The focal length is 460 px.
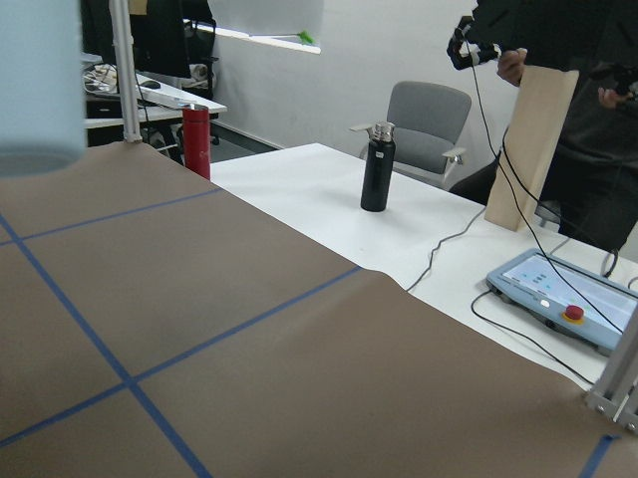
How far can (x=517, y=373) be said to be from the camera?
578 mm

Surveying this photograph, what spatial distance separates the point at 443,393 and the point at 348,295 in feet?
0.694

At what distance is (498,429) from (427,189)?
3.234 ft

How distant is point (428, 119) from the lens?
2439mm

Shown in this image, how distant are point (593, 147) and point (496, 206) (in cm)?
42.5

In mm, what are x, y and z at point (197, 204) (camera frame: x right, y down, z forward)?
(-247, -66, 932)

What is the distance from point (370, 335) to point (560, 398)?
0.238 meters

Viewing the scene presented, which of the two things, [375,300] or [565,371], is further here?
[565,371]

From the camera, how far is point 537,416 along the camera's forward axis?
0.519 meters

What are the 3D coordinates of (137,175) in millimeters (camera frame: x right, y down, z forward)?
(-411, -139, 1034)

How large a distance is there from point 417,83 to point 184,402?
231.5 centimetres

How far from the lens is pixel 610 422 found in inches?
20.38

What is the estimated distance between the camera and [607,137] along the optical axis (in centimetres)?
134.3

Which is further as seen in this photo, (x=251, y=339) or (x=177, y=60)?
(x=177, y=60)

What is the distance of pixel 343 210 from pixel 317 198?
93mm

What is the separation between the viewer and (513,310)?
2.906 feet

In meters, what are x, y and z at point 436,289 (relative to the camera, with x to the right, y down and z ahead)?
(0.233, 0.104, 0.928)

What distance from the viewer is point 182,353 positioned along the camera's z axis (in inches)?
22.01

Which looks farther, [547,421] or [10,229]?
[10,229]

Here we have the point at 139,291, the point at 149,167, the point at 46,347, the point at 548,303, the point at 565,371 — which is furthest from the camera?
the point at 149,167

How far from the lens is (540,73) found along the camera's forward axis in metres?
1.062

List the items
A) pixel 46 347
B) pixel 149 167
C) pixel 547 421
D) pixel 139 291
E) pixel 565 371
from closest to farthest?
pixel 547 421, pixel 46 347, pixel 139 291, pixel 565 371, pixel 149 167

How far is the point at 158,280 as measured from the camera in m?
0.689
